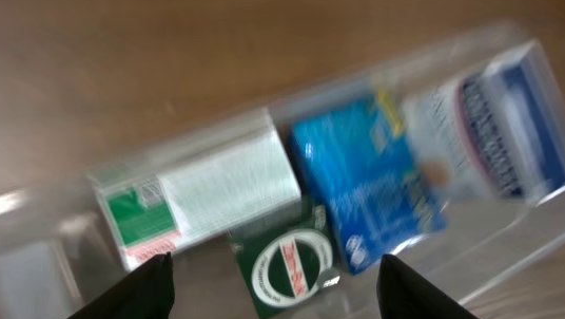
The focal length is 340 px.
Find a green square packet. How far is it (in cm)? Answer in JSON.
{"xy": [283, 245], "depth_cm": 19.7}
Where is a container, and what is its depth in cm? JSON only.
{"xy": [46, 221], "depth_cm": 21.7}
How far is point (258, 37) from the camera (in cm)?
25.9
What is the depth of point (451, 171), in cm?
21.1
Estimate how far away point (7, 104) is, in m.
0.219
